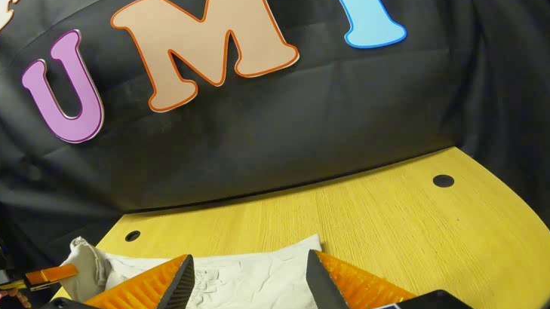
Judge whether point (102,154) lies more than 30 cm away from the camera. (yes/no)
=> yes
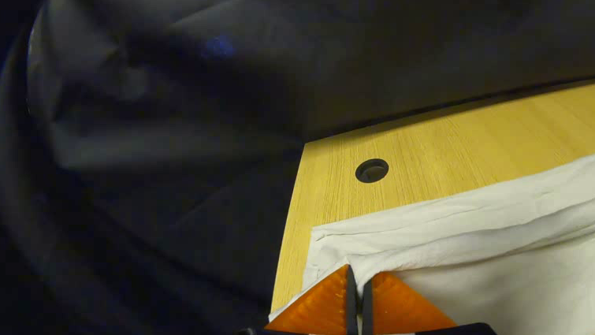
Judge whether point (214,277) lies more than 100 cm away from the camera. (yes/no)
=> no
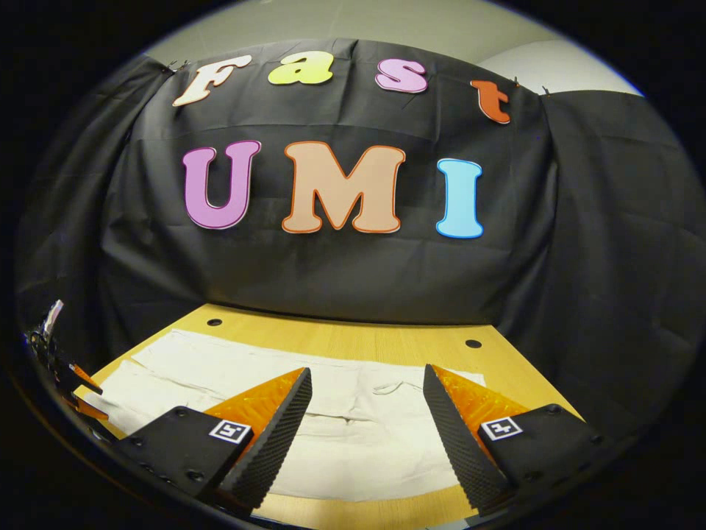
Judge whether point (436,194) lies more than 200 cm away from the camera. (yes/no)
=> no
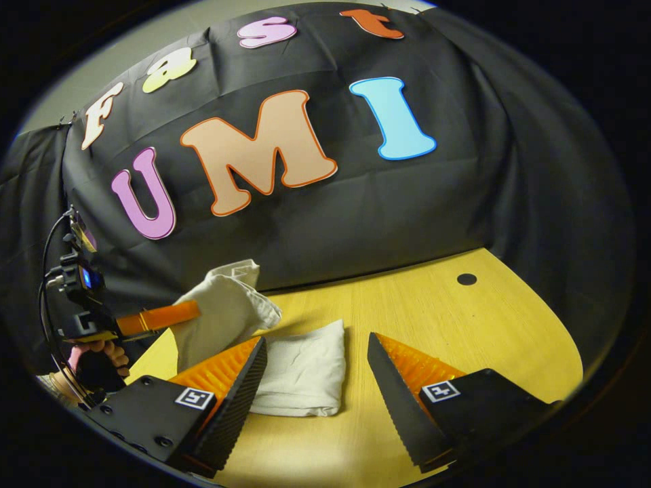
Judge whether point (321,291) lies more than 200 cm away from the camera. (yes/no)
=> no
